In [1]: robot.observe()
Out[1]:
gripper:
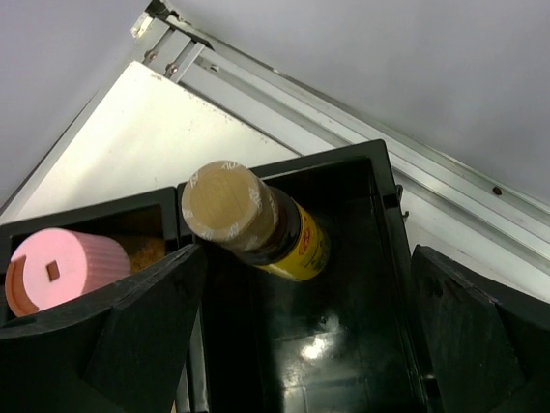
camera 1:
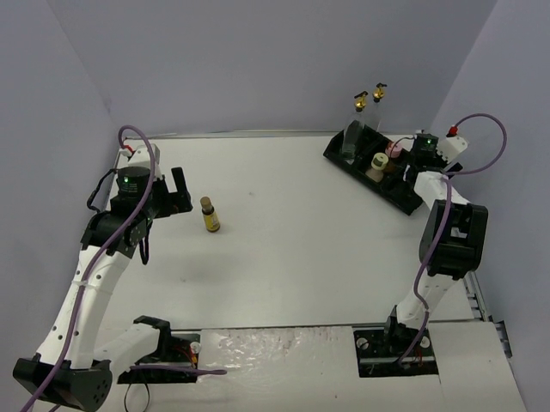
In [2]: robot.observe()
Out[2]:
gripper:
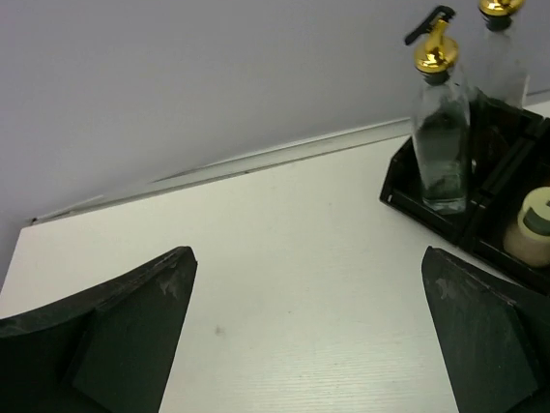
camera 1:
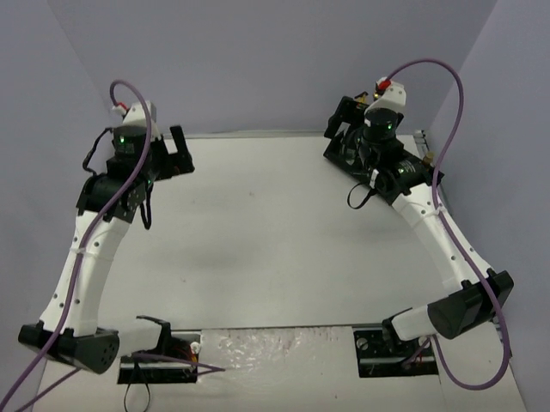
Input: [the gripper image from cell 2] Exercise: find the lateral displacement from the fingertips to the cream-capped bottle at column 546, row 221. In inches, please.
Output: About 9.1 inches right.
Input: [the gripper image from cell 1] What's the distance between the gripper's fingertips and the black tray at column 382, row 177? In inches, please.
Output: 2.8 inches from the fingertips.
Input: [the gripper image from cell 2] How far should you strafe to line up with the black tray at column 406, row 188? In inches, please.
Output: Around 5.3 inches right.
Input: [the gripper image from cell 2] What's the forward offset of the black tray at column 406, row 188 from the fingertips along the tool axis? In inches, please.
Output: About 10.8 inches, forward only.
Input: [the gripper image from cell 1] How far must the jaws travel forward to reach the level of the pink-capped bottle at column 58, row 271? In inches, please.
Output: About 0.5 inches.
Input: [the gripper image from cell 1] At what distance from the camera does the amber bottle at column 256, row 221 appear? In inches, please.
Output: 5.0 inches from the camera.
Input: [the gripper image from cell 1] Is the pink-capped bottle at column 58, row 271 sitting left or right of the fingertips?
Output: Left.
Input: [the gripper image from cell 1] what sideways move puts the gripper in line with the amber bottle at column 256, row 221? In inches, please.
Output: Estimate: 0.6 inches left.
